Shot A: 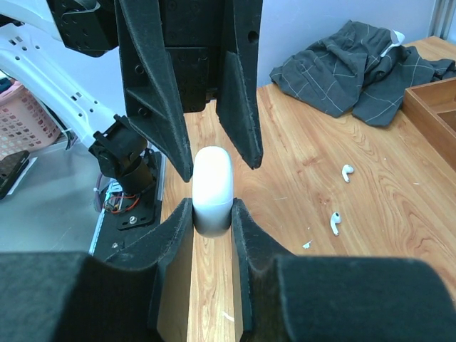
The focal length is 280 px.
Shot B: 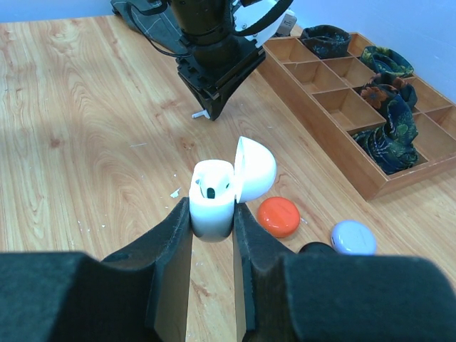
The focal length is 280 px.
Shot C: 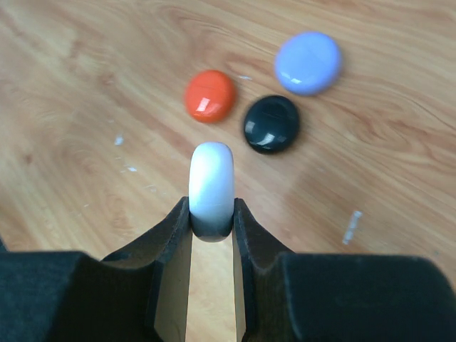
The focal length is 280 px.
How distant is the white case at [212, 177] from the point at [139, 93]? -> Approx. 9.0 inches.
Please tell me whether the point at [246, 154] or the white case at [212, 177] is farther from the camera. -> The point at [246, 154].
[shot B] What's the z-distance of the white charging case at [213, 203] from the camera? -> Approx. 4.6 inches.
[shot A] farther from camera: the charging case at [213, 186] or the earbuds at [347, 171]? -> The earbuds.
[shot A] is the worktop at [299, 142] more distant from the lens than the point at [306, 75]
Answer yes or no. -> No.
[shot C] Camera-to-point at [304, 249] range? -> Approx. 8.3 inches.
